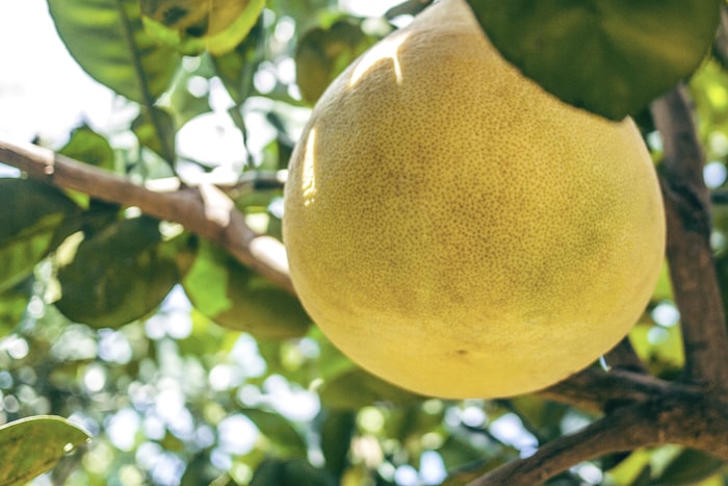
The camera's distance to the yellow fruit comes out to 460 mm.
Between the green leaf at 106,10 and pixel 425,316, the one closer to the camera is pixel 425,316.
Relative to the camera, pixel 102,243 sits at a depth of 614 mm.
